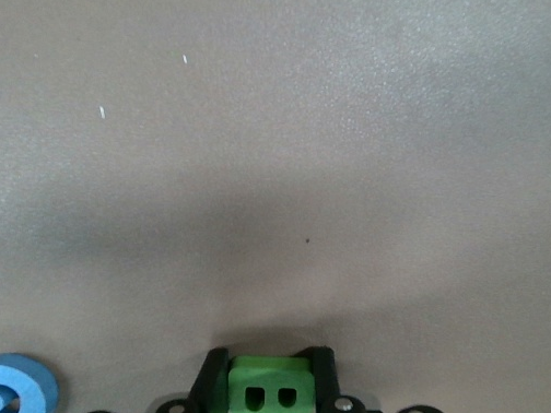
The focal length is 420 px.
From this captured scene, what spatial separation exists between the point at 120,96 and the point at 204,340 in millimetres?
90

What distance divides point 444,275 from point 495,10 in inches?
3.60

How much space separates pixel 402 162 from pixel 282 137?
4.2 cm

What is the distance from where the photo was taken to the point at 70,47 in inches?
5.59

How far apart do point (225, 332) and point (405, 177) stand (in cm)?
8.5

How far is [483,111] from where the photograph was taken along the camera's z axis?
0.14 metres

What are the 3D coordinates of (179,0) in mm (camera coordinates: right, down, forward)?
(-31, -66, 139)

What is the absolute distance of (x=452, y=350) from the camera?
0.15 meters

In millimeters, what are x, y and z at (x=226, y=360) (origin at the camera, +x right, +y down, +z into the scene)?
(-17, 56, 152)

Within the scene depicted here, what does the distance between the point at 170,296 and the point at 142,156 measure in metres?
0.05

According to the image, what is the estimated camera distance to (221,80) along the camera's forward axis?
0.14 m

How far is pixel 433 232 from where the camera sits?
0.483 feet

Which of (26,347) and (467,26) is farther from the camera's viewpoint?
(26,347)

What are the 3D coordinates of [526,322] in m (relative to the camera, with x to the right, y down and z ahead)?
(0.094, 0.044, 0.151)

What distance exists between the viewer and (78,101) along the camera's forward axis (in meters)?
0.14

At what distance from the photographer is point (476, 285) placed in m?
0.15

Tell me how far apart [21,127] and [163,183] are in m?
0.05

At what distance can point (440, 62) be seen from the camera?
13.9cm

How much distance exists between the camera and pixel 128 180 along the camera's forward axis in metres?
0.15
